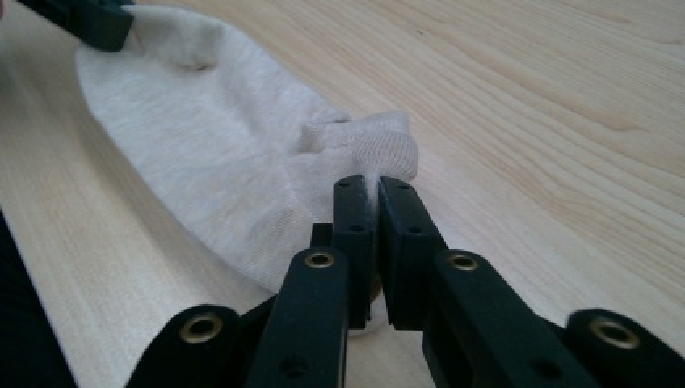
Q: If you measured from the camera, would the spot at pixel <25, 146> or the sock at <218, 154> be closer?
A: It looks like the sock at <218, 154> is nearer.
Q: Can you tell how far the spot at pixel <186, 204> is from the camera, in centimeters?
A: Somewhere near 12.6 centimeters.
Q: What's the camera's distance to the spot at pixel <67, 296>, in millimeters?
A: Looks like 135 millimeters.
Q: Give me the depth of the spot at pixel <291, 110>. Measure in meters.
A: 0.149 meters or so.
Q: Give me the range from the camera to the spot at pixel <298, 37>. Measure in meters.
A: About 0.228 meters.
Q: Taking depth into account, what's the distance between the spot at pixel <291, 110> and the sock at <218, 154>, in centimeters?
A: It comes to 3.5 centimeters.
